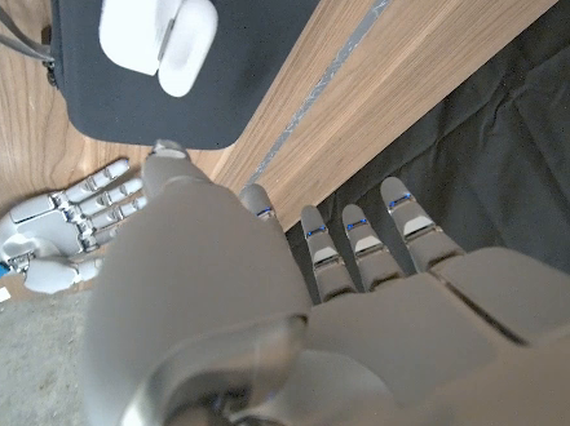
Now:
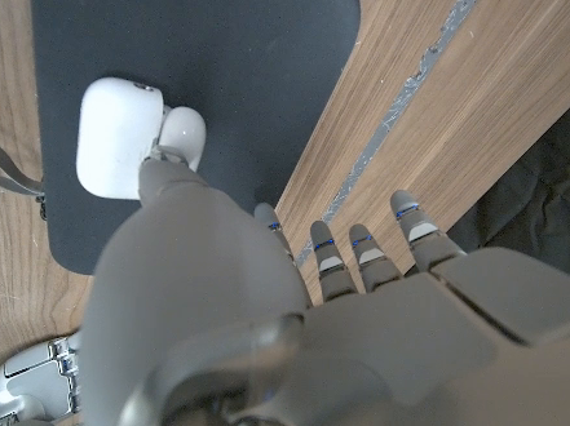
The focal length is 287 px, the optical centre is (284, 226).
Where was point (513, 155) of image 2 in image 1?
[486, 54]
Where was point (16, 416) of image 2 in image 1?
[33, 254]
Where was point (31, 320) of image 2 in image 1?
[32, 179]
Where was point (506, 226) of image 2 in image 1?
[462, 124]
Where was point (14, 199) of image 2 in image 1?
[8, 57]
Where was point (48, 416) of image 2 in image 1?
[63, 254]
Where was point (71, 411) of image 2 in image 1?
[83, 250]
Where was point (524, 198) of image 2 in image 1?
[484, 98]
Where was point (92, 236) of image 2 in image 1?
[107, 106]
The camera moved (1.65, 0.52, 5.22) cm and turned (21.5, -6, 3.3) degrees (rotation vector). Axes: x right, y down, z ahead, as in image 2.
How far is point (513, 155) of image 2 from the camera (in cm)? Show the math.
Same point in image 1: (486, 54)
Lens distortion: small, but non-square pixels can throw off triangulation
Depth by eye ≈ 41.3 cm
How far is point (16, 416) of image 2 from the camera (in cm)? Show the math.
Same point in image 1: (33, 254)
Lens distortion: small, but non-square pixels can throw off triangulation
Depth by eye ≈ 31.5 cm
